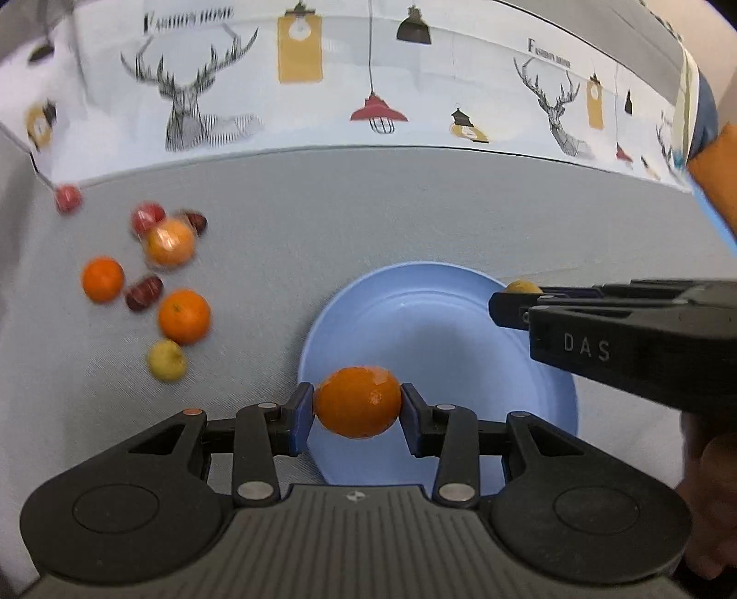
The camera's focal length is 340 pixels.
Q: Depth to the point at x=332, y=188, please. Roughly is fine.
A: Roughly 13 in.
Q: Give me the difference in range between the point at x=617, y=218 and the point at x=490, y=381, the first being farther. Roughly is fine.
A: Roughly 7 in.
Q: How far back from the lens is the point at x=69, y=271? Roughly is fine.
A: Roughly 9 in.
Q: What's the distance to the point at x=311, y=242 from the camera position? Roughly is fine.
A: Roughly 11 in.
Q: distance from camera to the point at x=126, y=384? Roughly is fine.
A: Roughly 8 in.
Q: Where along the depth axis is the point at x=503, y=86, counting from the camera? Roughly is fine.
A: Roughly 18 in.
